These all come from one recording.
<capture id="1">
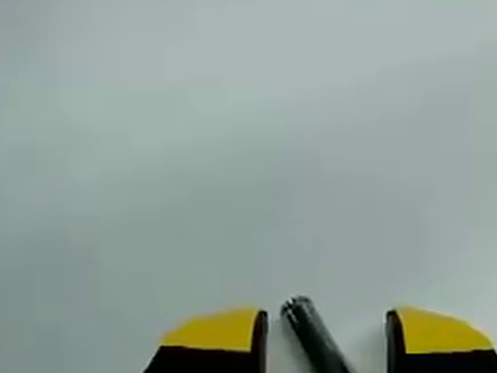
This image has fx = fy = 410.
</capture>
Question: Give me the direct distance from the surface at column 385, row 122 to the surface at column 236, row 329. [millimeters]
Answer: 142mm

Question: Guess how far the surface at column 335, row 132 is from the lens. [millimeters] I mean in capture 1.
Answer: 203mm.

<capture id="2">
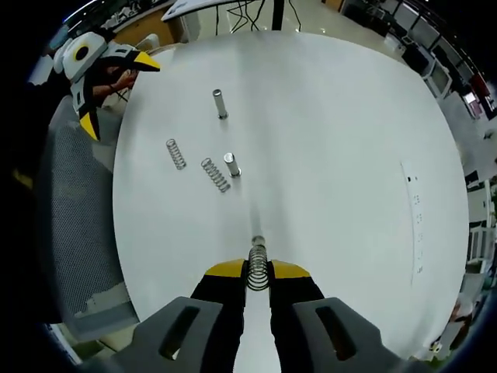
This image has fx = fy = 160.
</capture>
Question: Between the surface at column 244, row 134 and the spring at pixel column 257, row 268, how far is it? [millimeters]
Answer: Somewhere around 190mm.

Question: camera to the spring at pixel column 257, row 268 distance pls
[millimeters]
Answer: I'd say 112mm.

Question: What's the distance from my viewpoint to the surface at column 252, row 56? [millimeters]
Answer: 277mm.

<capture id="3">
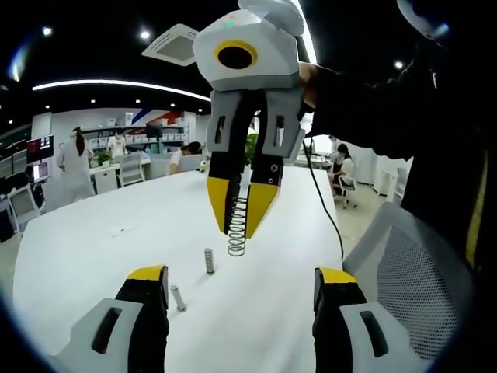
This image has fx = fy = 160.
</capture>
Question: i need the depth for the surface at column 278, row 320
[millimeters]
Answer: 186mm.

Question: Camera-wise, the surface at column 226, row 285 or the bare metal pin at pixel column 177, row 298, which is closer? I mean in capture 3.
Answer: The bare metal pin at pixel column 177, row 298 is closer.

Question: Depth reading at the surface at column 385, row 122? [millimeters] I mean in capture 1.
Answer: It's roughly 201mm from the lens.

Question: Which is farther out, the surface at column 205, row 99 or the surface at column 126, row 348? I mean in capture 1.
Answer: The surface at column 205, row 99 is farther.

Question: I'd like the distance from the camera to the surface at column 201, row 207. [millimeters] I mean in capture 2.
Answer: About 218mm from the camera.

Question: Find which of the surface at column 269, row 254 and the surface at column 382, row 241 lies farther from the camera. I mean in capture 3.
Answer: The surface at column 269, row 254 is farther.

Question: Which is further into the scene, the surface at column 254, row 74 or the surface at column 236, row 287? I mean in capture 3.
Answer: The surface at column 236, row 287 is deeper.

